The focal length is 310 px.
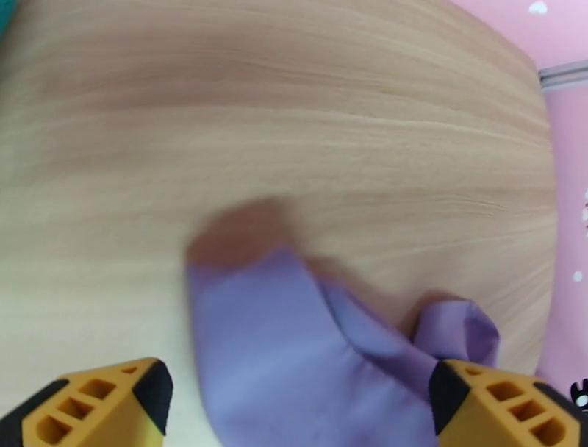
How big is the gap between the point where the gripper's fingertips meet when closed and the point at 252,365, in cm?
12.3

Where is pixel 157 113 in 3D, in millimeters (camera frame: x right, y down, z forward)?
(-95, -79, 183)

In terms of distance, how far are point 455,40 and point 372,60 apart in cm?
16.1

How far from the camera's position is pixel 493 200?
31.7 centimetres

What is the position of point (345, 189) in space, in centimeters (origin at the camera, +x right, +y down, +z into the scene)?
(3.8, -3.2, 23.8)

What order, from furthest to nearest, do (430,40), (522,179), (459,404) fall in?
(522,179), (430,40), (459,404)

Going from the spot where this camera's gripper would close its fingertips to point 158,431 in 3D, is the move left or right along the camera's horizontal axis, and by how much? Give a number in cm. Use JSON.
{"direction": "left", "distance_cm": 4.8}

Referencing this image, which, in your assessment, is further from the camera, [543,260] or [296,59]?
[543,260]

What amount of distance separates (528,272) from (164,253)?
48.3 centimetres

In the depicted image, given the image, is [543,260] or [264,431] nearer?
[264,431]

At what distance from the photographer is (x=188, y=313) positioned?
0.655 feet

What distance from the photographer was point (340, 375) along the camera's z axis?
0.704ft

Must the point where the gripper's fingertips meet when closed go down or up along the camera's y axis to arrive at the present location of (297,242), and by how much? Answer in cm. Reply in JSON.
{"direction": "up", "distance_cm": 3.9}

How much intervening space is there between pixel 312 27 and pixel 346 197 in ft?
0.492

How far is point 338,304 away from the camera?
0.227m

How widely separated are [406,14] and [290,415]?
0.402 metres

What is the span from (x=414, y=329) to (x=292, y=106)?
0.232 metres

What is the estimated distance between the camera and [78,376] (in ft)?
0.212

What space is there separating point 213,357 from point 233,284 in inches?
2.09

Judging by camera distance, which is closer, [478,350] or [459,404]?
[459,404]

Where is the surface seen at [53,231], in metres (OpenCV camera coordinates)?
(-0.168, 0.001, 0.160)

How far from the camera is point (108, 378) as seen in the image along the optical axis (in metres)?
0.069

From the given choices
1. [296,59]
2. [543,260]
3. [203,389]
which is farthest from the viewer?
[543,260]

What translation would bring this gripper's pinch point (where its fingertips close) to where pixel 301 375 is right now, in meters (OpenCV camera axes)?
(0.001, 0.058, 0.119)

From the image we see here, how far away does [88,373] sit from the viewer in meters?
0.068

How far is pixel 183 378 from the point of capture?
199 millimetres

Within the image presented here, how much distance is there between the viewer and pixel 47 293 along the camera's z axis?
159mm
